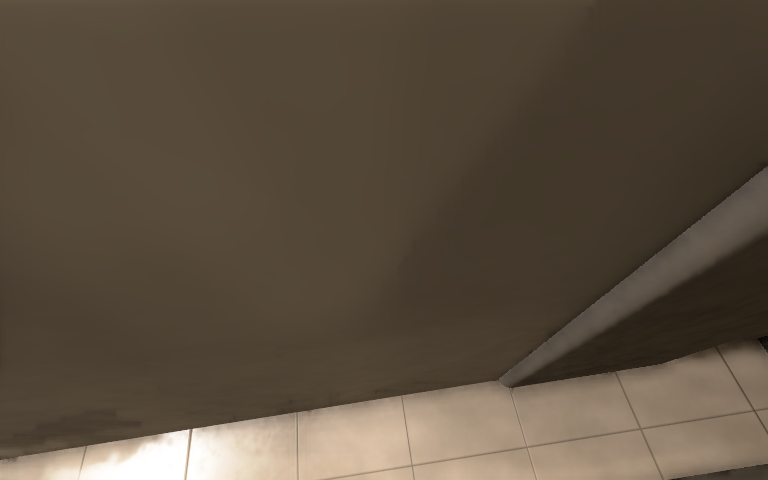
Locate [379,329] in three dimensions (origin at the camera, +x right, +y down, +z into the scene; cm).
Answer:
(-0.6, 11.5, 45.8)

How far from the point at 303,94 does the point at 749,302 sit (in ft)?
2.105

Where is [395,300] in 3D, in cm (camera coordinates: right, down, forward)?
(1.2, 6.4, 37.6)

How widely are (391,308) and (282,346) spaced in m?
0.168

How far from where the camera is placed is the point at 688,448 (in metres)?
0.957

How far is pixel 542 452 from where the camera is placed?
978 mm

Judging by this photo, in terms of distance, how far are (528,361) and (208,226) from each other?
2.502 feet

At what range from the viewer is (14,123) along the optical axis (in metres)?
0.144

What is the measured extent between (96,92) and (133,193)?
6.3 centimetres

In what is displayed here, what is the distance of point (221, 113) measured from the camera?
0.502 feet

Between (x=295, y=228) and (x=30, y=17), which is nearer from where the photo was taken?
(x=30, y=17)

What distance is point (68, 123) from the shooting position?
0.147m

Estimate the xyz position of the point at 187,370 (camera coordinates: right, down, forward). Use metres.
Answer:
(-0.275, 0.183, 0.500)

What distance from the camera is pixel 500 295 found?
0.408 metres

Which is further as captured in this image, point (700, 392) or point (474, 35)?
point (700, 392)

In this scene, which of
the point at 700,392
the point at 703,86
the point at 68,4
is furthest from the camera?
the point at 700,392

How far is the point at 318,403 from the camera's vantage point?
97.5 cm

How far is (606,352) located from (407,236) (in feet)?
2.096

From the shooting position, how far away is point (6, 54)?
0.399ft

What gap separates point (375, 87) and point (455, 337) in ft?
1.527

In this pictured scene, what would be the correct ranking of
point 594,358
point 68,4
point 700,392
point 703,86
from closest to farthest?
point 68,4 < point 703,86 < point 594,358 < point 700,392

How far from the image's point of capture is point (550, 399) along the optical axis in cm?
104.0

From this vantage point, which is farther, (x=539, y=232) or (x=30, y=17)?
(x=539, y=232)
